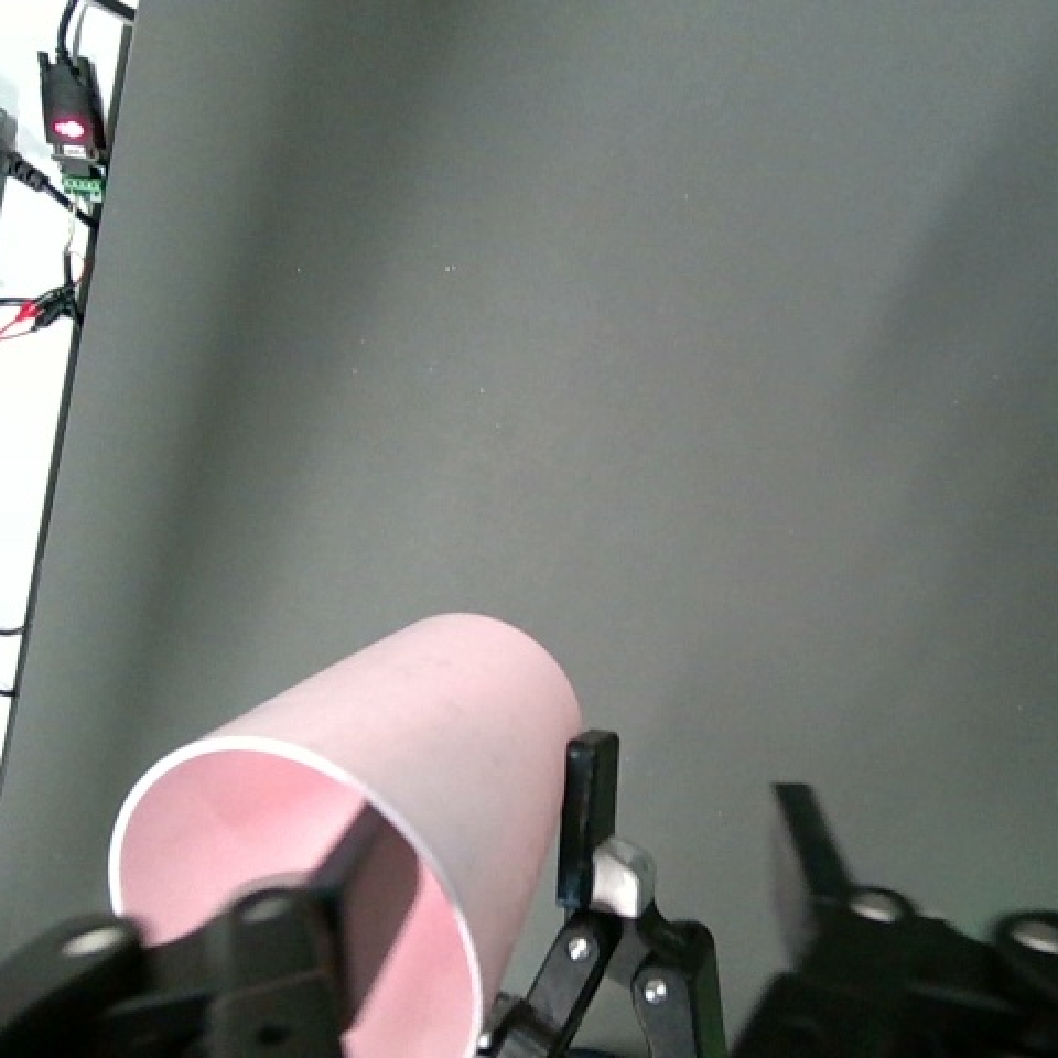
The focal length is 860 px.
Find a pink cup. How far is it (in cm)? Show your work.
Location: (441, 728)
Endpoints: (181, 749), (537, 880)
Apparent span = √((537 - 181)² + (880 - 749)²) = 379 px
Actual span ≈ 7.0 cm
Depth = focal length · actual span / apparent span = 860 · 7.0 / 379 = 15.9 cm
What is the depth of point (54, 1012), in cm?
9.3
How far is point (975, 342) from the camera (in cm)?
51.3
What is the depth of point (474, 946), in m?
0.138
